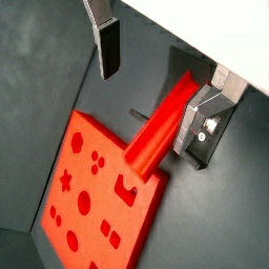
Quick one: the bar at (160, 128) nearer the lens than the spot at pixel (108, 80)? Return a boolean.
True
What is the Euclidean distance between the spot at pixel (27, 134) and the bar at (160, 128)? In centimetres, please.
36.9 centimetres
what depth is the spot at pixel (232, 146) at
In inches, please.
9.8 inches
